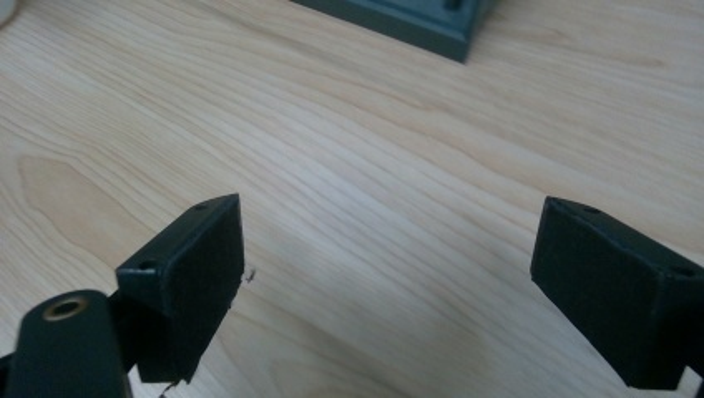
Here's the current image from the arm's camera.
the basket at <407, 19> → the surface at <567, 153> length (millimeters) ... 108
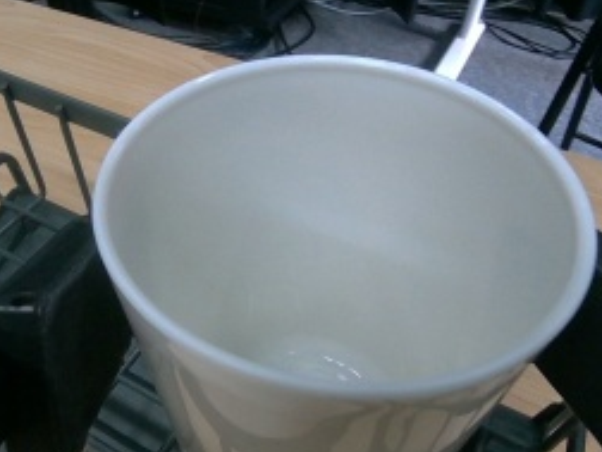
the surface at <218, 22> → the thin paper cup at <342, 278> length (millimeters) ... 1486
